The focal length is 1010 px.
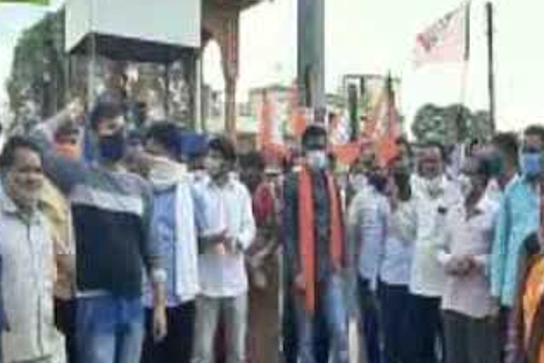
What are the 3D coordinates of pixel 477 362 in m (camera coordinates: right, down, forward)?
(1.17, 1.03, 5.66)

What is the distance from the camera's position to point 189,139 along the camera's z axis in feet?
20.4

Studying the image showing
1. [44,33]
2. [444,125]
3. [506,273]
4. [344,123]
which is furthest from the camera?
[444,125]

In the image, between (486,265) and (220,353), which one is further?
(220,353)

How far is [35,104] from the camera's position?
34.8 meters

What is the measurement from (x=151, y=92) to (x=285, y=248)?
466 inches

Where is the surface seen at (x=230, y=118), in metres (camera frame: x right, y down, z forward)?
(-0.94, -1.42, 23.14)

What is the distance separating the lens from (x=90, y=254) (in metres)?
4.75

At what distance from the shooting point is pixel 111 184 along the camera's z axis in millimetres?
4904

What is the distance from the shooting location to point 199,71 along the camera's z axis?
17212 mm

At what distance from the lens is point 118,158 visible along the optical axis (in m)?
5.02

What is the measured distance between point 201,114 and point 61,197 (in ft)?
43.5

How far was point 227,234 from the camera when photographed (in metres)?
6.27

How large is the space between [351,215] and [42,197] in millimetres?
3394

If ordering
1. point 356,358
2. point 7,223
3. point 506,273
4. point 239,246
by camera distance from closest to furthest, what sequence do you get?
point 7,223
point 506,273
point 239,246
point 356,358

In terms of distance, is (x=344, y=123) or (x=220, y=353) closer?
(x=220, y=353)

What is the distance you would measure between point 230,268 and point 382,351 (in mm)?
1590

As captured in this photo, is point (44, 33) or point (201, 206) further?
point (44, 33)

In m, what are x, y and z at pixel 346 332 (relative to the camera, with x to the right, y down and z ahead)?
(0.52, 1.05, 6.96)

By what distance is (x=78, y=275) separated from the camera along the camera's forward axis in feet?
15.5

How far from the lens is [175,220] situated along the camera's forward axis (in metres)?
5.58

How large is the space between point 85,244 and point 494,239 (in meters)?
2.27

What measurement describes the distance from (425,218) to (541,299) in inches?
68.9
